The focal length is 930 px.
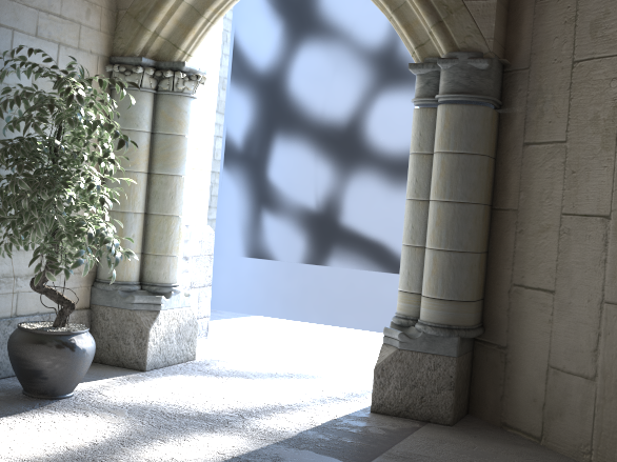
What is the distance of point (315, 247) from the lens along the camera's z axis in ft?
22.2

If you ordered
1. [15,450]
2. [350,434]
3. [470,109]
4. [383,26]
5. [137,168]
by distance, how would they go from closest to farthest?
[15,450] → [350,434] → [470,109] → [137,168] → [383,26]

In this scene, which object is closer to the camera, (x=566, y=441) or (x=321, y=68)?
(x=566, y=441)

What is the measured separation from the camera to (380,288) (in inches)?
433

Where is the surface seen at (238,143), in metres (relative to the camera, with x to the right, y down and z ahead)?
(-0.53, -0.66, 6.99)

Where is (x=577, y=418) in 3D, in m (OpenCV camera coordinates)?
(1.13, 0.79, 4.07)

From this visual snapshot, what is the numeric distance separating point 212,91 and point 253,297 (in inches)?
218

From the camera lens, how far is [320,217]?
674cm

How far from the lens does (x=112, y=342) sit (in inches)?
203

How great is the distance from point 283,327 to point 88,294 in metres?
2.55

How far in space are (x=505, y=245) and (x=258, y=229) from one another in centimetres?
267

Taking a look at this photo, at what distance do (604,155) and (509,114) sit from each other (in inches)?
28.6

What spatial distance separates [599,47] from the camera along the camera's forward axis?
4.09m

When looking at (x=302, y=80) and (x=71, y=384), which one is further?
(x=302, y=80)

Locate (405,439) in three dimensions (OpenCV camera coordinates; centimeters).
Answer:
(42, 91, 412)

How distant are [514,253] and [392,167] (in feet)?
6.95

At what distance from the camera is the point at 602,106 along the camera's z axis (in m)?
4.05

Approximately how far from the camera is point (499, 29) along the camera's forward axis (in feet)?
14.9

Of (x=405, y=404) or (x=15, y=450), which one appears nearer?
(x=15, y=450)

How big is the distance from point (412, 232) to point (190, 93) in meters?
1.54

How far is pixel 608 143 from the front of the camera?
4.01 metres

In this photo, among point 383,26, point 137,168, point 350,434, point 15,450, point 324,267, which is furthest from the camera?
point 324,267

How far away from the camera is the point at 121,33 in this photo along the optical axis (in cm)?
519
